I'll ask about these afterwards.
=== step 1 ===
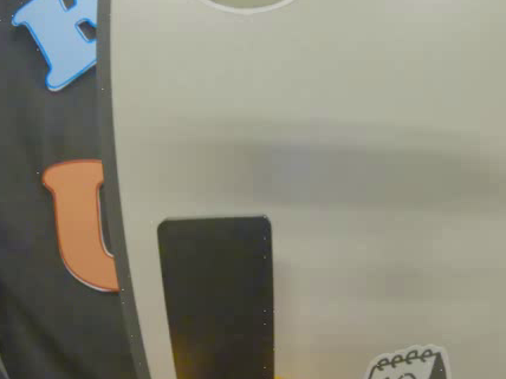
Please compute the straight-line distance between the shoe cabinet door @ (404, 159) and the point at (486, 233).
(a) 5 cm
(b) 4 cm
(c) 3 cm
a

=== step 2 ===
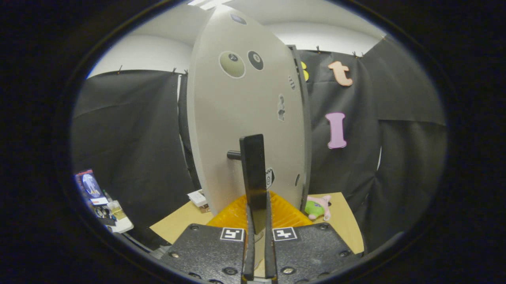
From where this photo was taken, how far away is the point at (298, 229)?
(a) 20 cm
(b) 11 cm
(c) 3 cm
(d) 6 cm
d

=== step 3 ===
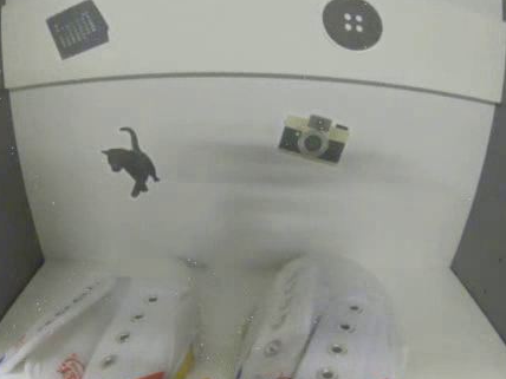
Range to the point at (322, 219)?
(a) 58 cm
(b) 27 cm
b

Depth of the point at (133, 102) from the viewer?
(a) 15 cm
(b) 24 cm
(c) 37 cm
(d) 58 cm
b

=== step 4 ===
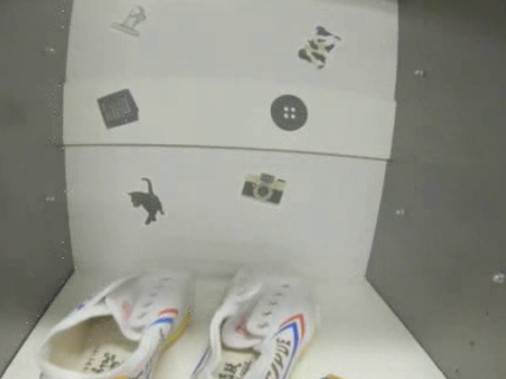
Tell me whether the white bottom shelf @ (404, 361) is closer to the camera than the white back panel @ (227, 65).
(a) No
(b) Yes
b

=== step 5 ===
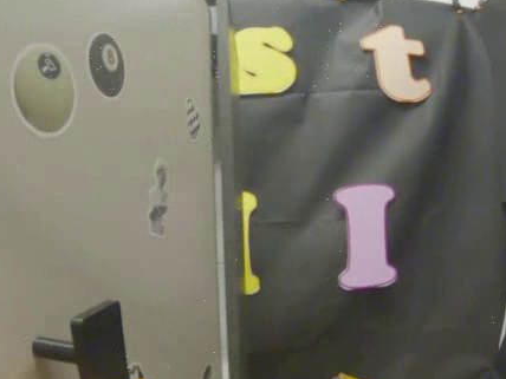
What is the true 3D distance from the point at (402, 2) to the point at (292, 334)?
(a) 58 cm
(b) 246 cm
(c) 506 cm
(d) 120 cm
d

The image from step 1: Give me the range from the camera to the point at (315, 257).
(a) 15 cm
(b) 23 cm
a

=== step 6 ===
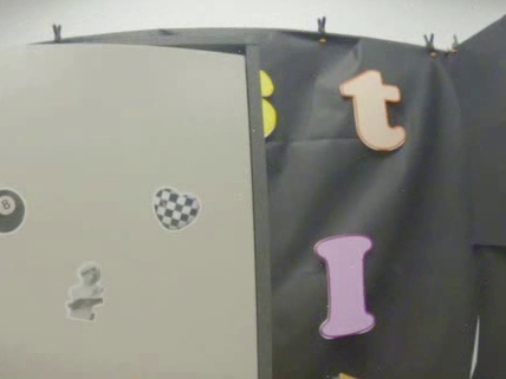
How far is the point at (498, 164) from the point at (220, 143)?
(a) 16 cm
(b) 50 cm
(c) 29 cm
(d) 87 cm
d

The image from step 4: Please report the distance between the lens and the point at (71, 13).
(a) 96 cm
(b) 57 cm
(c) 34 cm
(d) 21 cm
c

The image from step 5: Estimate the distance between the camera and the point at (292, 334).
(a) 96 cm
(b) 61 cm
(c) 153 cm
a

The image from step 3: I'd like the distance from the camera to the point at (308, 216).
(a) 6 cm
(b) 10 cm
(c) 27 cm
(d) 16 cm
c

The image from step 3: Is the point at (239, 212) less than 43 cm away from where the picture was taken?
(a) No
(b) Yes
b

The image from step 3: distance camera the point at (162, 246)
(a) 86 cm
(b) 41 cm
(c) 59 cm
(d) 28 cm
d

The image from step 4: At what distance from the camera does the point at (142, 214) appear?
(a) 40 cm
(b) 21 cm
a

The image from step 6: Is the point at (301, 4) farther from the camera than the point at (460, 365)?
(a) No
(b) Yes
b

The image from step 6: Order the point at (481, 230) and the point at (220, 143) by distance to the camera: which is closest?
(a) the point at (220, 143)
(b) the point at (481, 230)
a

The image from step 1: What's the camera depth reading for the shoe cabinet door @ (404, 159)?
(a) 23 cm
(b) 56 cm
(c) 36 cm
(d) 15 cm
d

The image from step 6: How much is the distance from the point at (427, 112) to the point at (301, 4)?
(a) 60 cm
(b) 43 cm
a

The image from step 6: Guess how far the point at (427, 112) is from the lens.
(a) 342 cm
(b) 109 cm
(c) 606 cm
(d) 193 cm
b

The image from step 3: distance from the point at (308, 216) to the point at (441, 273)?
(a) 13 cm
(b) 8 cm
a

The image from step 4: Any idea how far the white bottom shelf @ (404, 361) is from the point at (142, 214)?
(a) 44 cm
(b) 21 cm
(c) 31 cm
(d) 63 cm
c

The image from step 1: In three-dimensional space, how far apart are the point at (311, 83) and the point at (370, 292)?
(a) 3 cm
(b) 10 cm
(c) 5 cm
b

